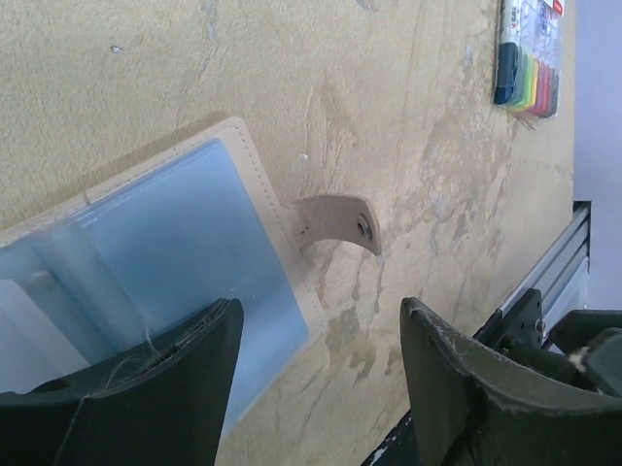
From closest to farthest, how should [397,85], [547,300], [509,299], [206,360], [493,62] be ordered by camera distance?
[206,360] → [397,85] → [493,62] → [509,299] → [547,300]

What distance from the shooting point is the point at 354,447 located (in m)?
0.228

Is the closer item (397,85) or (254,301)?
(254,301)

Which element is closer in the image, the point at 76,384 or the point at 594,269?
the point at 76,384

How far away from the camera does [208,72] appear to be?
14.6 centimetres

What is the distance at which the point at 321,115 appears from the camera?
0.184 m

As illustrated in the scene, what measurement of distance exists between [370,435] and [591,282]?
0.455 m

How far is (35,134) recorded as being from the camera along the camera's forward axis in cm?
11.5

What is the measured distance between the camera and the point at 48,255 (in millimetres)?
119

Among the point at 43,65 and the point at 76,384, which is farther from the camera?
the point at 43,65

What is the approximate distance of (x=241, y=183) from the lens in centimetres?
15.9

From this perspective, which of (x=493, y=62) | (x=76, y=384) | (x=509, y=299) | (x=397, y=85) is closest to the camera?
(x=76, y=384)

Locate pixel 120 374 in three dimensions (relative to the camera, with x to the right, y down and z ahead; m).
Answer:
(-0.036, 0.027, 0.081)

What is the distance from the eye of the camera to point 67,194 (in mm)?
122

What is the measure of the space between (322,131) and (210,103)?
5.5 cm

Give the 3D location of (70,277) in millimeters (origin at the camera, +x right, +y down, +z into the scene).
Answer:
(-68, 13, 123)

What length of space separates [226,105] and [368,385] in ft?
0.540

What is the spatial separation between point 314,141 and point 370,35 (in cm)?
6.5

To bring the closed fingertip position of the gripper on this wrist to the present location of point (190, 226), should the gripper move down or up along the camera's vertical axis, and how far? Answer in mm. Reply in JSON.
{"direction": "up", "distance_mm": 29}

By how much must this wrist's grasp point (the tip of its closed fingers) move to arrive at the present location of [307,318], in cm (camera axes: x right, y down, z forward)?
(-0.4, 1.3, 4.3)

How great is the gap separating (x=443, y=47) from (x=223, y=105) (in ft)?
0.525

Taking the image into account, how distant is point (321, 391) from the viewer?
0.669 feet

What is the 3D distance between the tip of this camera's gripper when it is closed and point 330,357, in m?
0.068

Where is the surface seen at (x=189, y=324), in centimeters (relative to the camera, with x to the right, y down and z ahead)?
(-3.2, 2.4, 11.4)

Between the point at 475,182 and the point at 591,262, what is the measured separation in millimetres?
349

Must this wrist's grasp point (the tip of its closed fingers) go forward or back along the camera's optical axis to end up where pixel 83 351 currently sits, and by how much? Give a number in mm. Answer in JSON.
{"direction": "back", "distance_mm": 23}

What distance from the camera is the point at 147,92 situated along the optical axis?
0.133 meters
